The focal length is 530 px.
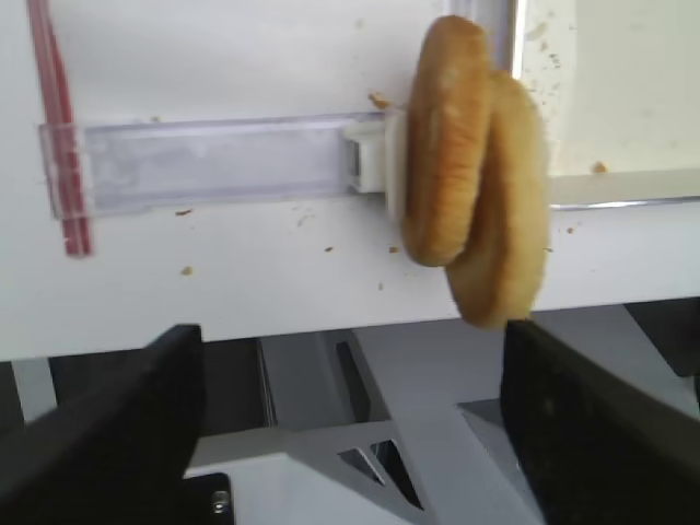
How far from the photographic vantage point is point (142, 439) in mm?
89

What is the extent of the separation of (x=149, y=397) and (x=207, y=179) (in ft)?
0.513

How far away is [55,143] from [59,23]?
47 millimetres

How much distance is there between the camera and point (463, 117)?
0.501ft

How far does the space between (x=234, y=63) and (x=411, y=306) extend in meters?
0.140

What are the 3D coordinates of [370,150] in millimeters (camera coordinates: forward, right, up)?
(196, 7, 32)

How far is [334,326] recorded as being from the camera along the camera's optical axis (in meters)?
0.265

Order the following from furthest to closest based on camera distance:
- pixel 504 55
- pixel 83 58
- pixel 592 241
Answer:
pixel 592 241 → pixel 504 55 → pixel 83 58

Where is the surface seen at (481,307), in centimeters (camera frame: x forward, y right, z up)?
(18.1, 4.4, -2.4)

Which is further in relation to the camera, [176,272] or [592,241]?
[592,241]

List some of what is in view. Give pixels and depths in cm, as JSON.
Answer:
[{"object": "bun halves", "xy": [470, 164], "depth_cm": 15.5}]

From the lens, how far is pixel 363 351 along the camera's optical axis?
1.881 ft

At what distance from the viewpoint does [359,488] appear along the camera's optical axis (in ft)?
1.001

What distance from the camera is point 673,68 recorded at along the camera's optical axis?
9.82 inches

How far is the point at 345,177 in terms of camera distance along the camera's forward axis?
0.243m

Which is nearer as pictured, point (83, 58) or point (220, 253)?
point (83, 58)

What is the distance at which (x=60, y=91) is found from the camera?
0.218 meters

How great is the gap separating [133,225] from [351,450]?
0.202 meters
